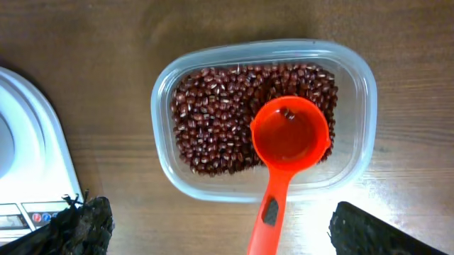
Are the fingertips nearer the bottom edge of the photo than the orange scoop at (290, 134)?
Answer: Yes.
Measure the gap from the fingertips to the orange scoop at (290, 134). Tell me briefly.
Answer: The distance separating the orange scoop at (290, 134) from the fingertips is 12 centimetres.
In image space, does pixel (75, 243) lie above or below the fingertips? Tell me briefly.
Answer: Pixel (75, 243) appears below the fingertips in the picture.
